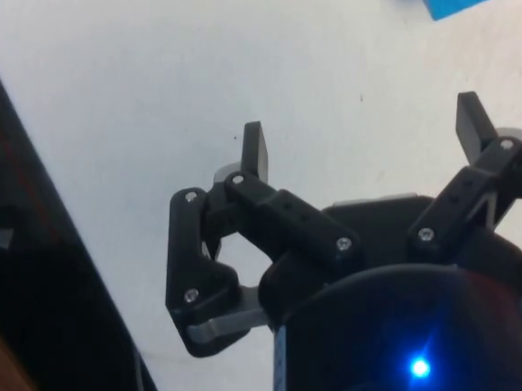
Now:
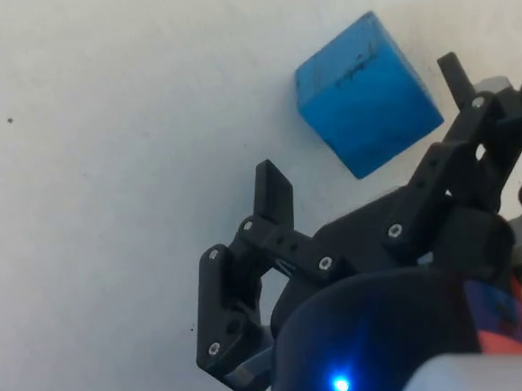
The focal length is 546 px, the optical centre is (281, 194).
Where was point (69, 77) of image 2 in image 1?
out of view
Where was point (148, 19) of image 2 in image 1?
out of view
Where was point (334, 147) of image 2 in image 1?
out of view
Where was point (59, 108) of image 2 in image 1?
out of view
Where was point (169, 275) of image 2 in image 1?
[237, 86]
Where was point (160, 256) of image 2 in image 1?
[237, 67]
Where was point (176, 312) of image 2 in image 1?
[230, 121]
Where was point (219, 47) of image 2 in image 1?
out of view
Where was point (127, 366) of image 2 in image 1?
[170, 161]
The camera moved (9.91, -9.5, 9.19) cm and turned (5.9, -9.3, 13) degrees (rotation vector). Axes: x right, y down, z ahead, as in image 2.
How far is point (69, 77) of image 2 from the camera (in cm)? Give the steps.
Same point in image 1: out of view, so can't triangulate
Estimated depth ~ 29.4 cm
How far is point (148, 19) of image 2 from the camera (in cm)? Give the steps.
Same point in image 1: out of view, so can't triangulate
Estimated depth ~ 27.6 cm
